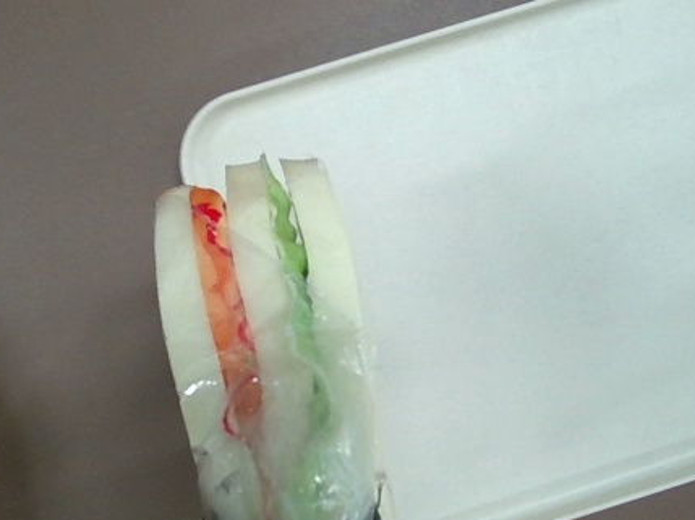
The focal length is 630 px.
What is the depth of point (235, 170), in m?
0.181
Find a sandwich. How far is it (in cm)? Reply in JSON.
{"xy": [266, 384], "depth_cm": 14.3}
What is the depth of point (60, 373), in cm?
32.5
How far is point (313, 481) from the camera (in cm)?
13.1
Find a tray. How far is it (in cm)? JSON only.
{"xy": [587, 221], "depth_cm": 32.9}
